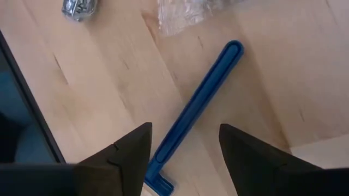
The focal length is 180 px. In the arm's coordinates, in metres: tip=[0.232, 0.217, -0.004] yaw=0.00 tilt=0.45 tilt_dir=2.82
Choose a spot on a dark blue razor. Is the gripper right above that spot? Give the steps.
Dark blue razor: pixel (197, 106)
Spot straight below the gripper: (190, 129)
Offset right in the image ≈ 0.005 m
Offset up in the image ≈ 0.015 m
Image right, in the arm's axes = (cos(yaw), sin(yaw)) = (cos(0.00), sin(0.00)) = (1.000, 0.000)
Image up, in the arm's axes = (-sin(yaw), cos(yaw)) = (0.000, 1.000)
Move = offset right * image right + offset up * image up = 0.005 * (1.000, 0.000) + 0.015 * (0.000, 1.000) = (0.005, 0.015) m
Target = tip + move = (0.232, 0.217) + (0.005, 0.015) = (0.237, 0.232) m
Length of the move = sqrt(0.005^2 + 0.015^2) = 0.016 m
Lined up (within 0.02 m)? 0.016 < 0.02, so yes
